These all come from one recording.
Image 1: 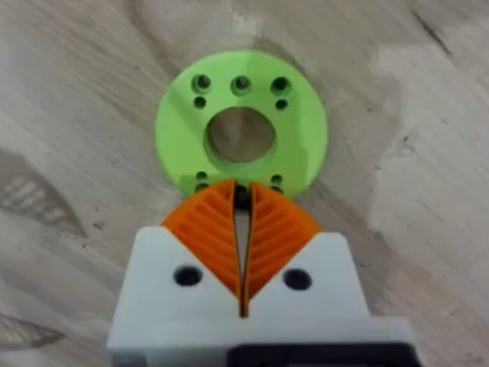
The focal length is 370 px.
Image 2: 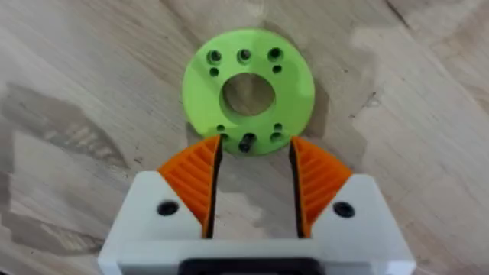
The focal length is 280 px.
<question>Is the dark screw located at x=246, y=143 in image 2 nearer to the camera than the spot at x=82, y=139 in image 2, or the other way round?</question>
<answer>Closer: the dark screw located at x=246, y=143 in image 2</answer>
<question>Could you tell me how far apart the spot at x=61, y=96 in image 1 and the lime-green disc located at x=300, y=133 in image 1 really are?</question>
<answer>It comes to 13 centimeters.</answer>
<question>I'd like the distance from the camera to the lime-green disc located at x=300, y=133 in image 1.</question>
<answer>Around 20 centimeters.</answer>
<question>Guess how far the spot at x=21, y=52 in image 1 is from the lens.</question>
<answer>Roughly 19 centimeters.</answer>
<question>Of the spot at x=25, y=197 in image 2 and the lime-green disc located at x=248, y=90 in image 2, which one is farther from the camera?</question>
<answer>The spot at x=25, y=197 in image 2 is more distant.</answer>
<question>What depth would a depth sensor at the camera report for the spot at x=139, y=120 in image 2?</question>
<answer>That's 22 centimeters.</answer>
